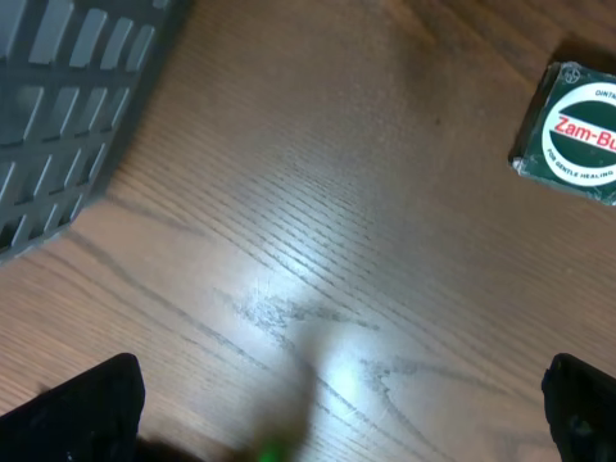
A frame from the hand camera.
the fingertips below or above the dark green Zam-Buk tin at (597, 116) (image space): below
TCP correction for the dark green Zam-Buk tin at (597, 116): right: 14 cm and up: 3 cm
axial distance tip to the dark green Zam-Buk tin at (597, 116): 16 cm
